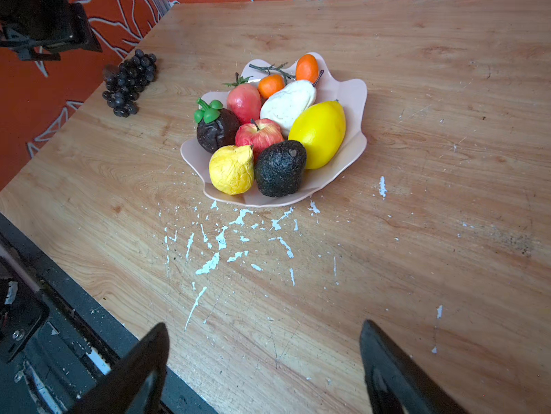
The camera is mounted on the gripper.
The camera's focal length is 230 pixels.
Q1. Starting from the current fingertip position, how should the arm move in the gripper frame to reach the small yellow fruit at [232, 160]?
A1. The fingertips need to go 1.3 in left, 0.3 in up and 7.5 in forward.

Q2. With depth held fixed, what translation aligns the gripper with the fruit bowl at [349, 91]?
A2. 4.6 in right and 2.7 in up, roughly.

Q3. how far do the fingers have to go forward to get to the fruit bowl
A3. I'd say 10.8 in.

